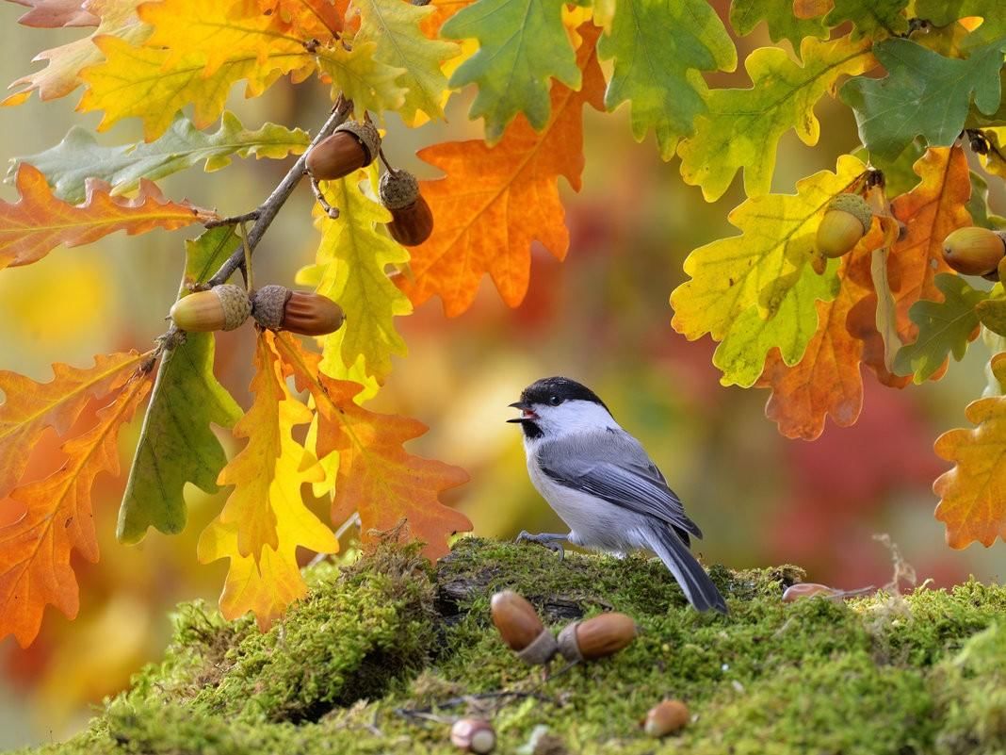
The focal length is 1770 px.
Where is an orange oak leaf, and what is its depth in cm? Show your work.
Pixel: (266, 502)
Endpoints: (260, 625), (271, 334)
Apparent size = √((271 - 260)² + (625 - 334)²) = 291 px
True size ≈ 10.0 cm
Depth = focal length × true size / apparent size = 1770 × 10.0 / 291 = 60.8 cm
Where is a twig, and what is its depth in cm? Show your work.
Pixel: (279, 197)
Endpoints: (206, 287), (347, 101)
Apparent size = √((347 - 206)² + (287 - 101)²) = 233 px
True size ≈ 7.7 cm
Depth = focal length × true size / apparent size = 1770 × 7.7 / 233 = 58.5 cm
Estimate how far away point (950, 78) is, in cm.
56.2
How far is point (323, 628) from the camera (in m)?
0.592
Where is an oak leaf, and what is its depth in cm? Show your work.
Pixel: (186, 429)
Endpoints: (137, 541), (221, 226)
Apparent size = √((221 - 137)² + (541 - 226)²) = 326 px
True size ≈ 11.1 cm
Depth = focal length × true size / apparent size = 1770 × 11.1 / 326 = 60.3 cm
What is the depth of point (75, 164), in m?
0.620
